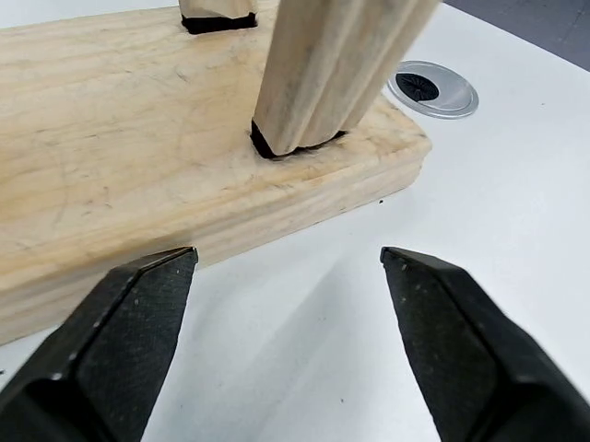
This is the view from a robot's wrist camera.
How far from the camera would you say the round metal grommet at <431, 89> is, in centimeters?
20.1 cm
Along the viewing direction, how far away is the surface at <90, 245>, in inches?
3.4 in
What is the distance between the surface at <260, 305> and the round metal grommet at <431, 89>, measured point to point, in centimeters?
19.7 cm
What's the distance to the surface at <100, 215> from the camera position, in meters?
0.092 m
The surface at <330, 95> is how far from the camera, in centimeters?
9.8 cm
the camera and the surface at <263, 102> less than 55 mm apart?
no
